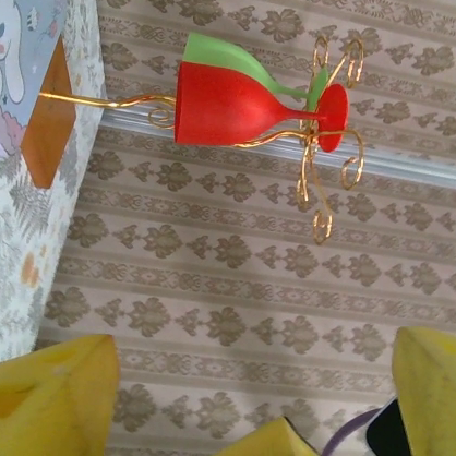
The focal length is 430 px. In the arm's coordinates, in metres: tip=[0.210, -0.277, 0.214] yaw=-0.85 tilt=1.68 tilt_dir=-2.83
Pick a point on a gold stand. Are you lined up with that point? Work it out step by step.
Gold stand: at (313, 141)
Where the gripper would land if it went straight down: left of the image
Error right in the image ≈ -0.215 m, after correcting for the viewing angle (in raw pixels, the point is right of the landing spot)
Error up in the image ≈ -0.330 m
Image right, in the arm's axes = (cos(yaw), sin(yaw)) = (cos(-0.85), sin(-0.85)) = (0.660, -0.751)
Image up, in the arm's axes = (-sin(yaw), cos(yaw)) = (0.751, 0.660)
Move = error right × image right + error up × image up = -0.215 × (0.660, -0.751) + (-0.330) × (0.751, 0.660) = (-0.390, -0.056) m
New position = tip + move = (0.210, -0.277) + (-0.390, -0.056) = (-0.180, -0.333) m
Length of the move = √((-0.390)² + (-0.056)²) = 0.394 m
Lined up (within 0.02 m)? 0.394 ≥ 0.02, so no
